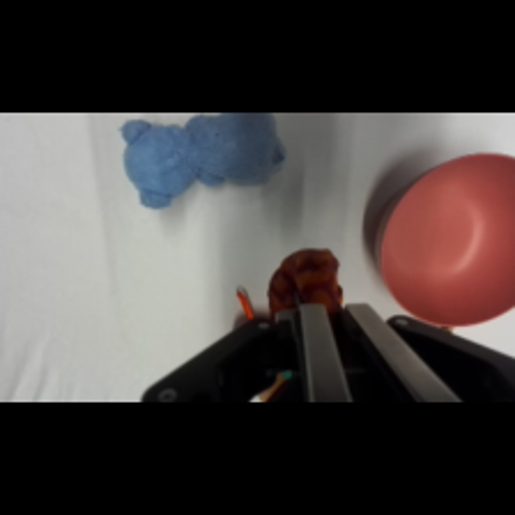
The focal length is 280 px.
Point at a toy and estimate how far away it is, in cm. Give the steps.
Position in the image: (162, 162)
Edge pixels: (125, 166), (283, 153)
Size in pixels = sqrt((283 - 125)**2 + (166 - 153)**2) = 159 px
Real size ~ 14.7 cm
Distance = focal length * real size / size in pixels = 280 * 14.7 / 159 = 25.9 cm
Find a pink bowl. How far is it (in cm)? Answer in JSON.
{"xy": [447, 256], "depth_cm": 32.6}
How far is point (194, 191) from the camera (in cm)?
32.2
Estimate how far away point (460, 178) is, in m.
0.292
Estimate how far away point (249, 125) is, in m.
0.260
